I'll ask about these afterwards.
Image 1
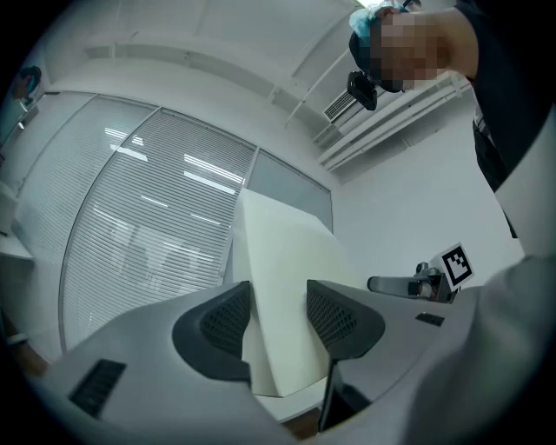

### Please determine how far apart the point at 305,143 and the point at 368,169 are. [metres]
Roughly 1.07 m.

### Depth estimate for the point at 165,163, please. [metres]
Roughly 0.77 m.

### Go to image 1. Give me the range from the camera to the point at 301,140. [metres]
Roughly 1.93 m.

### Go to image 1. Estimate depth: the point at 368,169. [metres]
Roughly 1.66 m.

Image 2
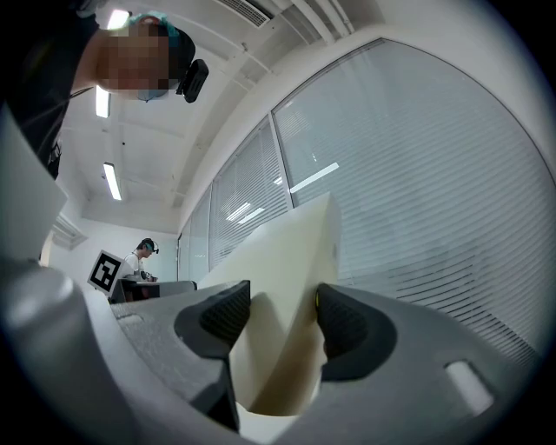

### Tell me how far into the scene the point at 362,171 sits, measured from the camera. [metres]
Roughly 0.44 m.

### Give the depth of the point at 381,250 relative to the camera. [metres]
Roughly 0.35 m.

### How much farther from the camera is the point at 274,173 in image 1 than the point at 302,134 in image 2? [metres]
0.65 m.

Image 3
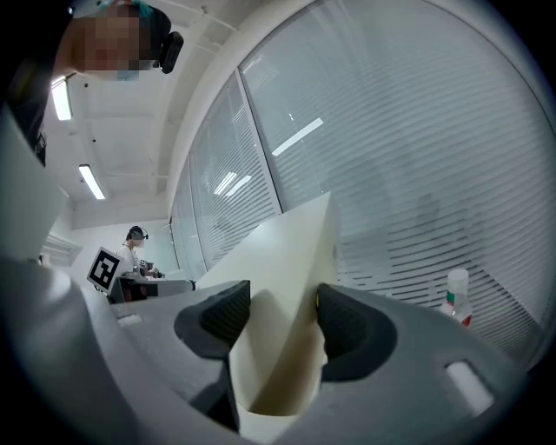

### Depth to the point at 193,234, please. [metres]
Roughly 1.40 m.

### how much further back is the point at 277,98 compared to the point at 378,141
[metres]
Roughly 0.21 m.

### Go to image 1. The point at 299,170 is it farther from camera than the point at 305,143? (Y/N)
N.

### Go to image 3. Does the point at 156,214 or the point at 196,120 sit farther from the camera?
The point at 156,214.

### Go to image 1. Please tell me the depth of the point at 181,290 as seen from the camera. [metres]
Roughly 0.62 m.

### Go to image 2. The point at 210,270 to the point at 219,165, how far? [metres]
Roughly 1.29 m.

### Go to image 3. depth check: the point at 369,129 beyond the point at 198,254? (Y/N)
N.

